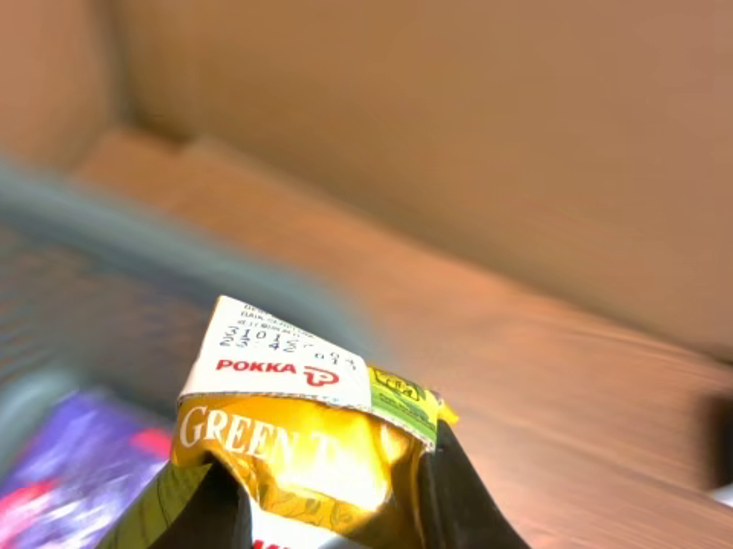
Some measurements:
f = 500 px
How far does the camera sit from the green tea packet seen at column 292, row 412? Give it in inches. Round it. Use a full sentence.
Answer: The green tea packet seen at column 292, row 412 has a depth from the camera of 3 in.
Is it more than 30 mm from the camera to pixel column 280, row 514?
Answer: yes
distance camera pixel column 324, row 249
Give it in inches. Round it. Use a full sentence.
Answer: The distance between the lens and pixel column 324, row 249 is 21 in.
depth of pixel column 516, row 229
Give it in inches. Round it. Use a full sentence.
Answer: The range from the camera to pixel column 516, row 229 is 22 in.
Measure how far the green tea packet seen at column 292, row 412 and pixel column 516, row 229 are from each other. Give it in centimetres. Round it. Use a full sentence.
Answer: A straight line from the green tea packet seen at column 292, row 412 to pixel column 516, row 229 would be 51 cm long.
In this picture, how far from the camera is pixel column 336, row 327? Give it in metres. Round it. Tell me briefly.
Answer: Pixel column 336, row 327 sits 0.20 m from the camera.
